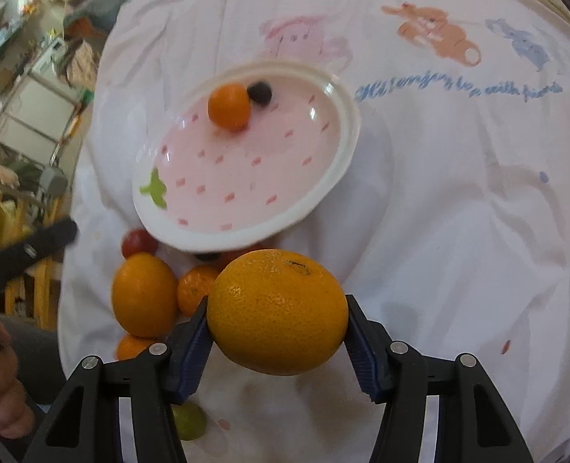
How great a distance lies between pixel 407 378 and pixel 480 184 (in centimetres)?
15.3

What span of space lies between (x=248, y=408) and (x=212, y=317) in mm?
92

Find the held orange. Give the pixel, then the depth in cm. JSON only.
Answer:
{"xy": [278, 312], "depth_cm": 8.4}

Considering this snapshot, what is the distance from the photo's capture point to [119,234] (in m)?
0.205

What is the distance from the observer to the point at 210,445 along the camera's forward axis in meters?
0.127

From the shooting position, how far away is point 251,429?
125 millimetres

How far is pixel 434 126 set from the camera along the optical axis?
15.1 centimetres

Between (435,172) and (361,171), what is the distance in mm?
53

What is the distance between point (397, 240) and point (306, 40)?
0.782 feet

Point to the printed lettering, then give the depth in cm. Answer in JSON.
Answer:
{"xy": [461, 82], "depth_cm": 15.4}

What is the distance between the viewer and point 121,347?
0.144m

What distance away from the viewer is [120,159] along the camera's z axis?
0.226 meters

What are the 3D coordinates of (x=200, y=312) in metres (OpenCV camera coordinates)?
(-0.035, 0.033, 0.094)

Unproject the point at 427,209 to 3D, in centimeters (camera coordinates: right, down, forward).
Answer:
(9.2, -1.5, 14.2)

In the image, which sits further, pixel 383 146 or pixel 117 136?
pixel 117 136

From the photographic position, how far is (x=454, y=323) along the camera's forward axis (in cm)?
11.5

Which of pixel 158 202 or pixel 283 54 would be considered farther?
pixel 283 54

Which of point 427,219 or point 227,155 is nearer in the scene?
point 427,219

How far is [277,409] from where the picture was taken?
0.415ft
